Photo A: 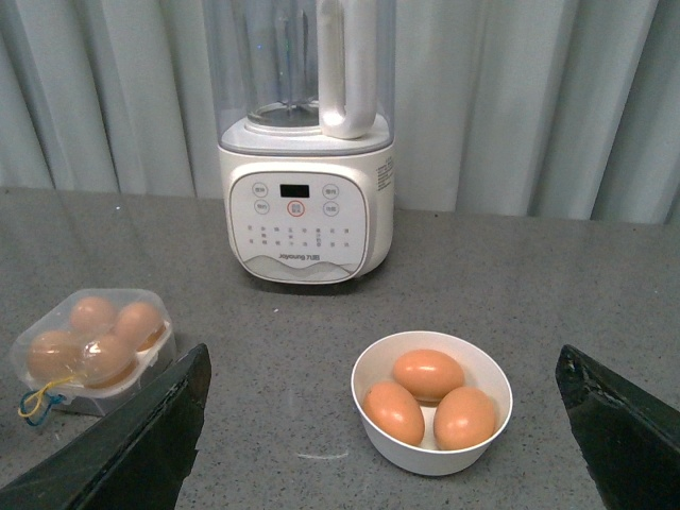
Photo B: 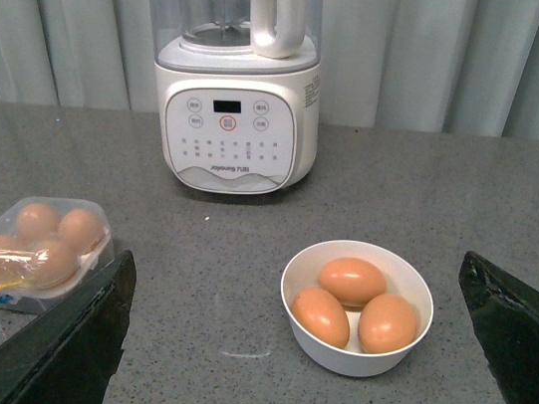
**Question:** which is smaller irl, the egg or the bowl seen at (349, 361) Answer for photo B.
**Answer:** The egg.

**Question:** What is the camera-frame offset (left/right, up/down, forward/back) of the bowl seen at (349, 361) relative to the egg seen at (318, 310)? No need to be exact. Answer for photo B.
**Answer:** 19 millimetres right / 29 millimetres down / 25 millimetres back.

